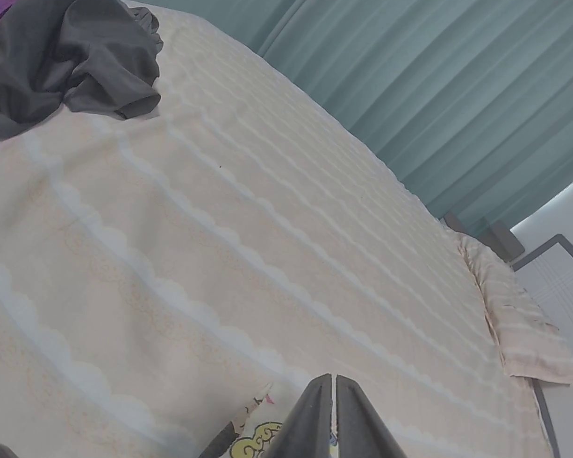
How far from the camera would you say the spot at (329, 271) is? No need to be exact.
28 cm
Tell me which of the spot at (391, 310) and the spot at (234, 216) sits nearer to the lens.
the spot at (234, 216)
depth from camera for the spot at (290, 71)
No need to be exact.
115 cm
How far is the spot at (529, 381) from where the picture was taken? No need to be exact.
46 cm
